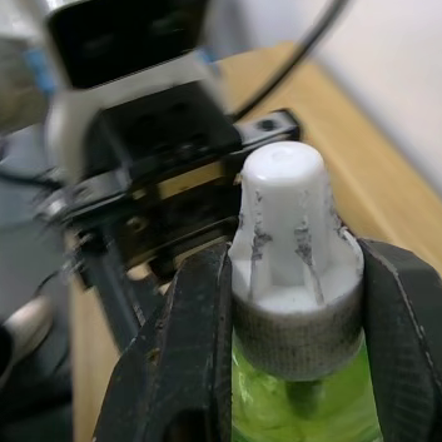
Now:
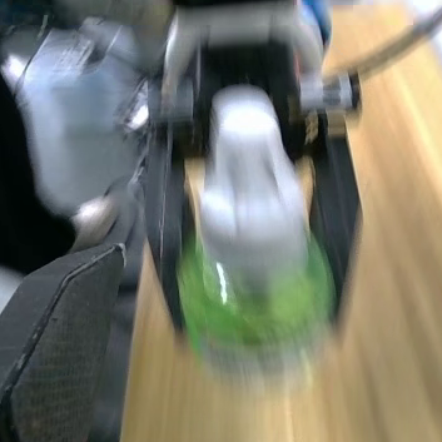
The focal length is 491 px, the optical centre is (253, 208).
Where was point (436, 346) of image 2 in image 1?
hidden
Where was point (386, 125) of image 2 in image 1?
hidden
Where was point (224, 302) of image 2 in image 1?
moved
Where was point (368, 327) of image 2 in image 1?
hidden
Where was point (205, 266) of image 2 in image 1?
moved
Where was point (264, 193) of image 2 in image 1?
moved
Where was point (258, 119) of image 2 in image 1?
moved
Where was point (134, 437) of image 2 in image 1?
out of view
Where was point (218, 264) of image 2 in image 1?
moved
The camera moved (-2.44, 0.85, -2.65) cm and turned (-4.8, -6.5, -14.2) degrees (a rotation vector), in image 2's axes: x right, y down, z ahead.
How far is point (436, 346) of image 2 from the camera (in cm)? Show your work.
Match in image 1: hidden, so can't triangulate
Depth by eye ≈ 31.2 cm
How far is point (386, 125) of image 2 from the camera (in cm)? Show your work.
Match in image 1: hidden, so can't triangulate
Depth by eye ≈ 47.4 cm
